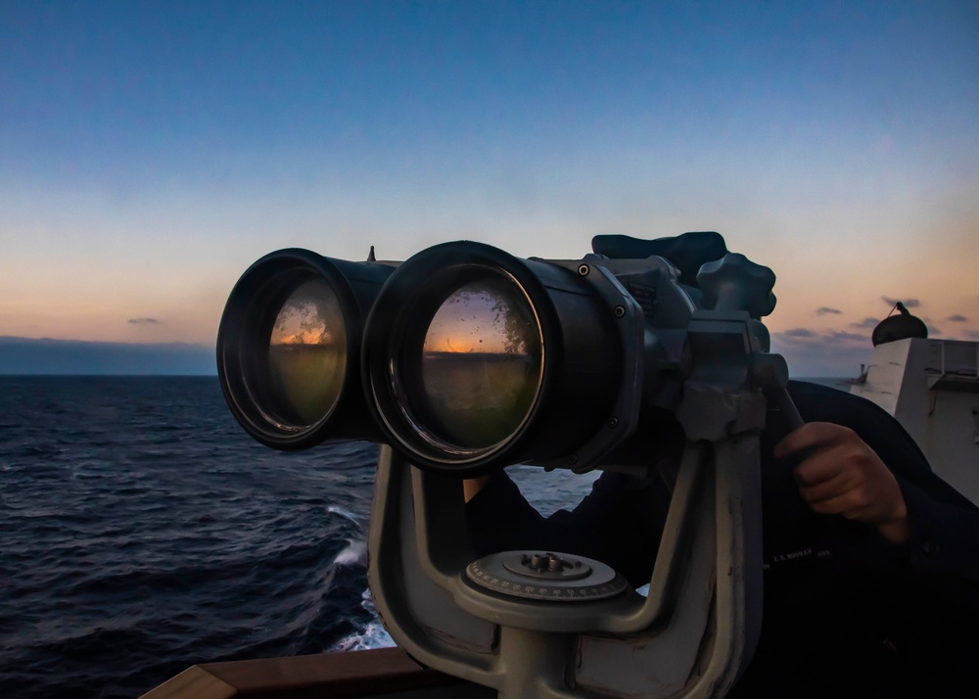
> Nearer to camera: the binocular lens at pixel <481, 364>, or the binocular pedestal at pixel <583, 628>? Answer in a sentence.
Depth-wise, of the binocular lens at pixel <481, 364> and the binocular pedestal at pixel <583, 628>, the nearer is the binocular lens.
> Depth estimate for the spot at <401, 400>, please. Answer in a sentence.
Measured from the camera, the spot at <401, 400> is 75.9cm away.
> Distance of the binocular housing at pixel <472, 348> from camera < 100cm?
Yes.
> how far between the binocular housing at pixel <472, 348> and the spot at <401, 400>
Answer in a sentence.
The vector from the binocular housing at pixel <472, 348> to the spot at <401, 400> has a length of 7.1cm.
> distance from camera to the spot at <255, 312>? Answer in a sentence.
From the viewpoint of this photo, the spot at <255, 312> is 83.8cm away.
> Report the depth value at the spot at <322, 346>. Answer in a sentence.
The range from the camera to the spot at <322, 346> is 80.9cm.
